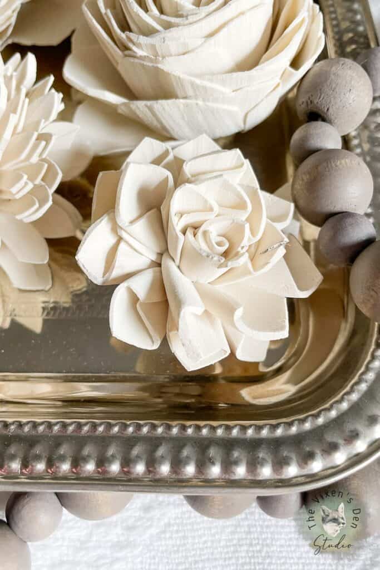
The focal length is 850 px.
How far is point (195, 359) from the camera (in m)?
0.196
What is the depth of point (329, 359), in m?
0.224
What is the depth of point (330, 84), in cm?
22.6
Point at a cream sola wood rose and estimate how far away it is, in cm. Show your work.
Location: (194, 253)
Edge pixels: (117, 171), (275, 338)
Apparent span = √((275 - 117)² + (338 - 171)²) = 230 px
Actual span ≈ 5.5 cm
Depth = focal length · actual span / apparent span = 850 · 5.5 / 230 = 20.3 cm
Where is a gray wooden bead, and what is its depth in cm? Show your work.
Location: (331, 186)
Edge pixels: (292, 198), (370, 172)
Apparent span = √((370 - 292)² + (198 - 172)²) = 82 px
Actual span ≈ 2.1 cm
Depth = focal length · actual span / apparent span = 850 · 2.1 / 82 = 21.8 cm
